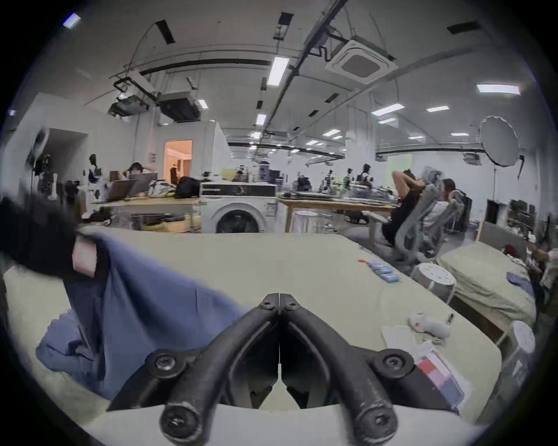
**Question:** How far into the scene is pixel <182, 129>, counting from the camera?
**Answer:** 473.9 cm.

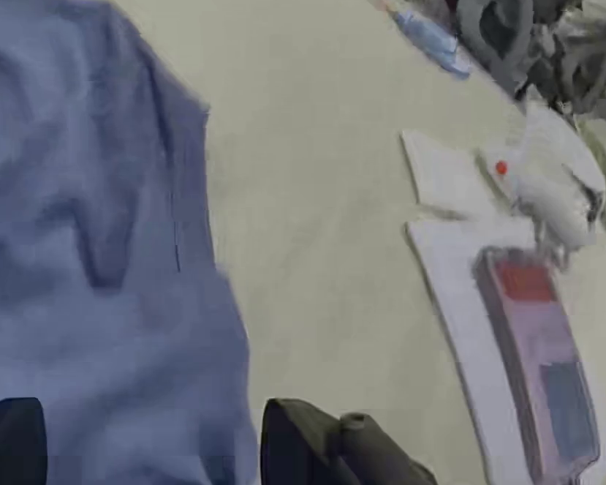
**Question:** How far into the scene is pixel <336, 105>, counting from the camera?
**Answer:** 34.8 cm.

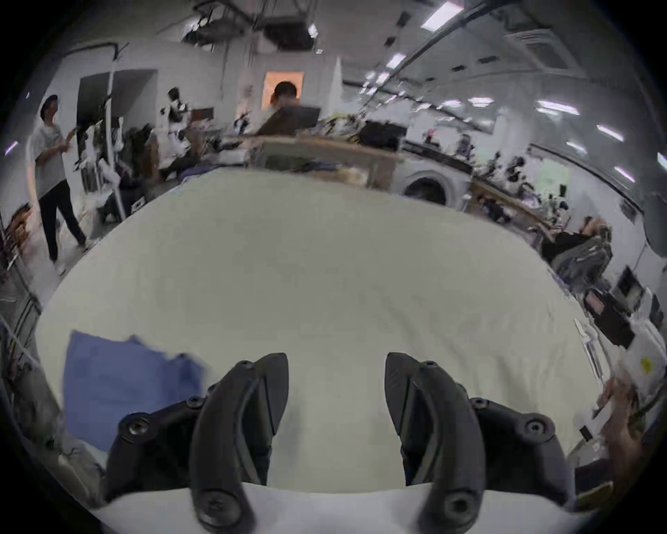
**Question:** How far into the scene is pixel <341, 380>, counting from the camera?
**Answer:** 22.0 cm.

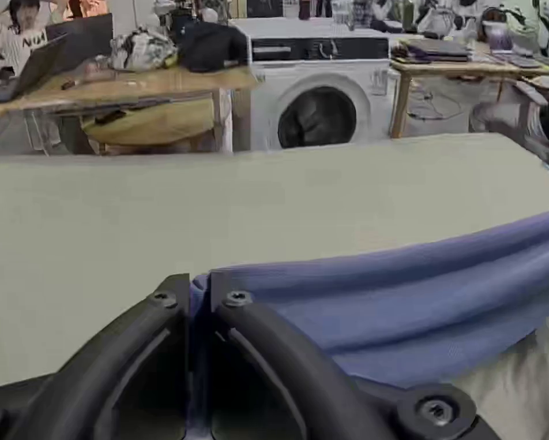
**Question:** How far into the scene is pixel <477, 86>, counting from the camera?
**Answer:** 355.9 cm.

